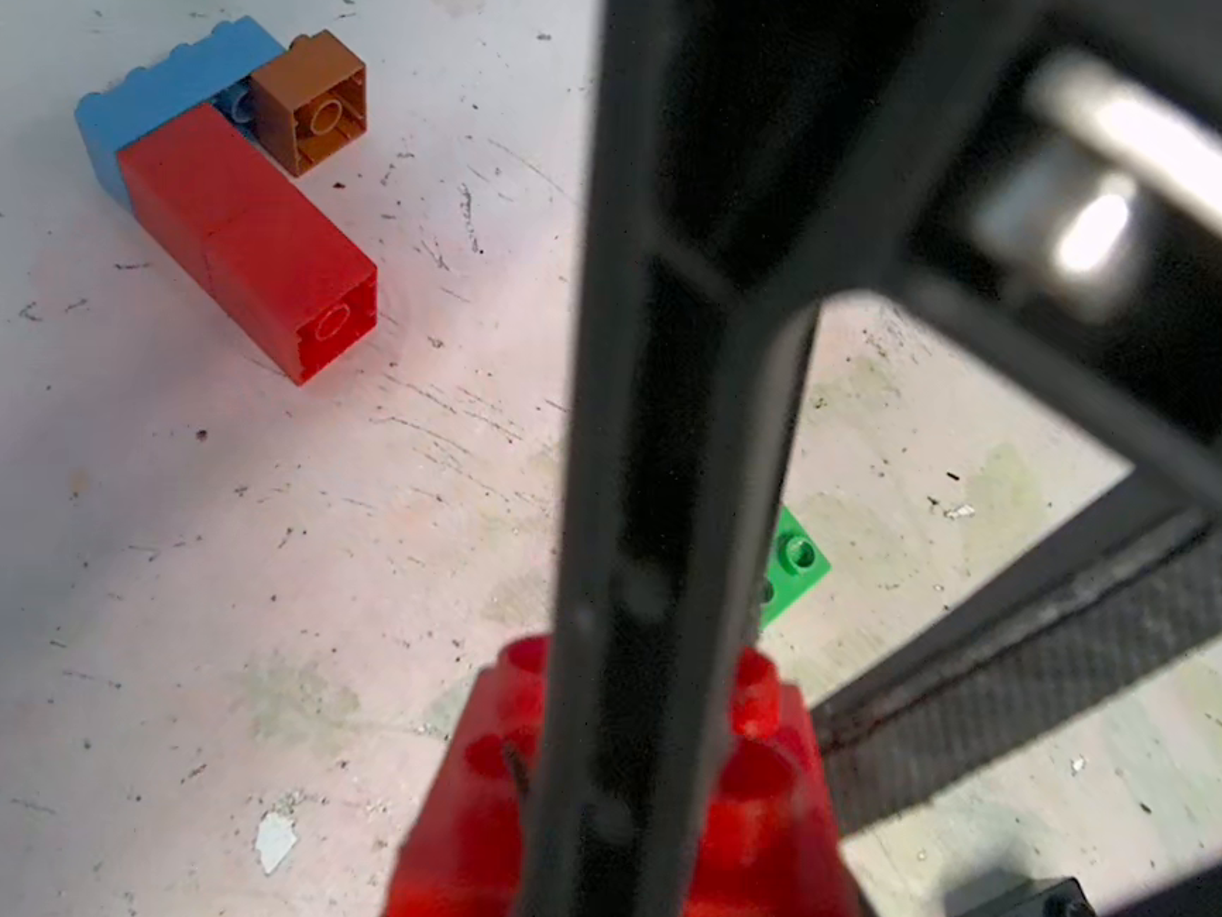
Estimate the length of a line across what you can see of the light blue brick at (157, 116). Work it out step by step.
Physical span ≈ 6.4 cm
Opposite edges: (90, 160), (274, 41)
Span in the image = √((274 − 90)² + (160 − 41)²) = 219 px
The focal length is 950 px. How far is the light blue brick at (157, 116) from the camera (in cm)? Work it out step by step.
Distance = focal length × physical span ÷ span in the image = 950 × 6.4 ÷ 219 = 27.8 cm
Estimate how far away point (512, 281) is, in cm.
31.9
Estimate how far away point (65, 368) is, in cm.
27.3
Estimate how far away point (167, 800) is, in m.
0.231
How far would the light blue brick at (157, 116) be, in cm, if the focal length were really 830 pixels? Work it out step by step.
Distance = focal length × physical span ÷ span in the image = 830 × 6.4 ÷ 219 = 24.3 cm
